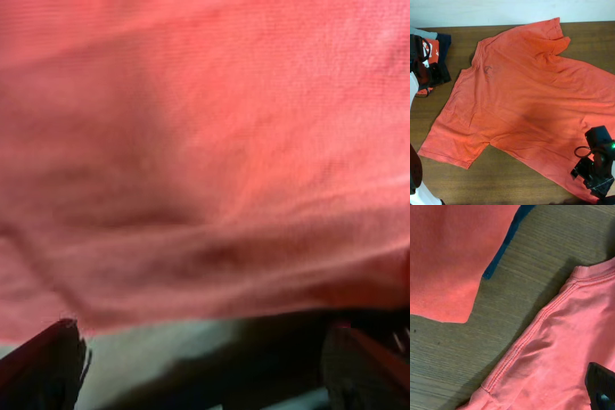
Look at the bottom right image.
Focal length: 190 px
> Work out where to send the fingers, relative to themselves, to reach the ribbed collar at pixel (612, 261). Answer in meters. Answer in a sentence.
Expressed in the hand's own frame, the displacement to the ribbed collar at pixel (612, 261) is 0.136 m right, 0.027 m up and 0.148 m forward.
